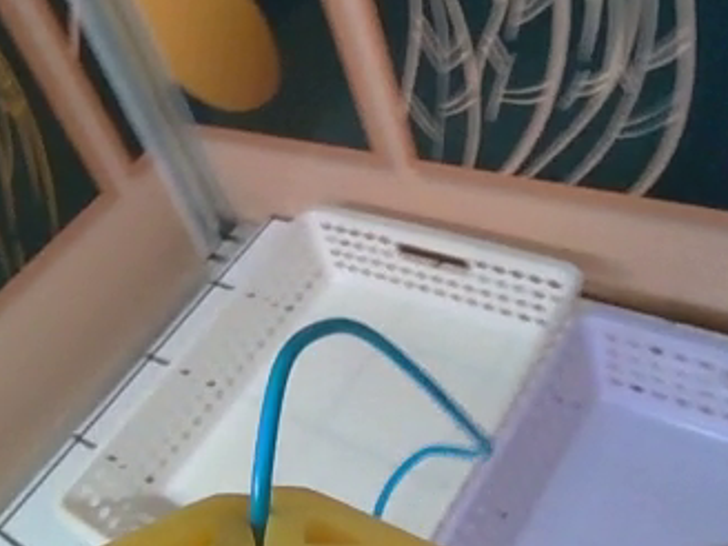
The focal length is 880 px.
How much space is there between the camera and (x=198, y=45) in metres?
0.77

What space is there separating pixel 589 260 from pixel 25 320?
1.628ft

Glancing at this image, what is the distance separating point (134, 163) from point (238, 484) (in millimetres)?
351

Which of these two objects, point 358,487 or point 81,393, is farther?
point 81,393

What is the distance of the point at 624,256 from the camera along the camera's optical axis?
68.5 centimetres

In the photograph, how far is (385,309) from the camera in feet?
2.52

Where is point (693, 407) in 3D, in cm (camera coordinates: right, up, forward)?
(21.3, -8.7, 61.4)

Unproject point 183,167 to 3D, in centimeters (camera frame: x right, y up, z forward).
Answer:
(-18.8, 10.9, 89.0)

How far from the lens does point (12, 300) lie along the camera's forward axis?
77.1 cm

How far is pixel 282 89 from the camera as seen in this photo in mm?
755

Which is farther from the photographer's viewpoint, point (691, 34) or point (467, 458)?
point (467, 458)

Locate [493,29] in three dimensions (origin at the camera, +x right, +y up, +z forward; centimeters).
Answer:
(8.6, 16.3, 59.5)

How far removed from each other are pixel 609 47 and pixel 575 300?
175 millimetres

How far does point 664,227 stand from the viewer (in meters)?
0.64

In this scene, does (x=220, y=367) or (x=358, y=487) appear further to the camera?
(x=220, y=367)

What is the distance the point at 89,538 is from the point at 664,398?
0.40 m

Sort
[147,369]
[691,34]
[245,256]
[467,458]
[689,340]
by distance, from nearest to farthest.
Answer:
[691,34] < [689,340] < [467,458] < [147,369] < [245,256]

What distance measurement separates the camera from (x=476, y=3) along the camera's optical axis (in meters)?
0.59

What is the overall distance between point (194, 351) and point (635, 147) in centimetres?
36.0

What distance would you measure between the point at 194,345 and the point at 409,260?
190 mm

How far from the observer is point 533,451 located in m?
0.60

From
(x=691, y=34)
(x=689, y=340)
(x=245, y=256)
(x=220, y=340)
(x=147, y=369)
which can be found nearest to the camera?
(x=691, y=34)

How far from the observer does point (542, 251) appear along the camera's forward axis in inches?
28.69
